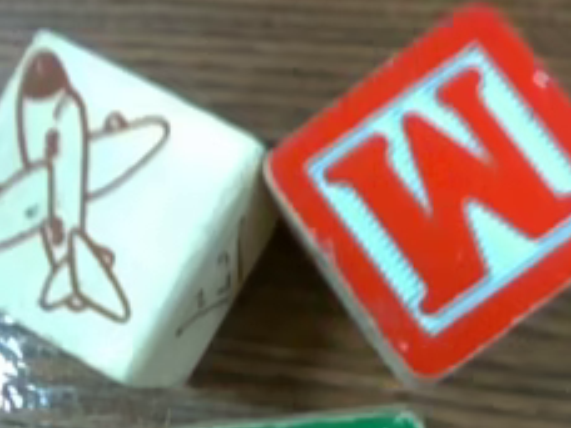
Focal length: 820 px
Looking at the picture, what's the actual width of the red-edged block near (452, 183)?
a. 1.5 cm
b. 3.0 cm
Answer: b
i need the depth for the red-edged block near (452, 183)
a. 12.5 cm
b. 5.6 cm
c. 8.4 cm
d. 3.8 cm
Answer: c
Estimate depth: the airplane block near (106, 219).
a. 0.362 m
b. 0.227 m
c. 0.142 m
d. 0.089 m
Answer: d
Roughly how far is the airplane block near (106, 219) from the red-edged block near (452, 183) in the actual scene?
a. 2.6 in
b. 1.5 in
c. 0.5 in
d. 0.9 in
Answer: b
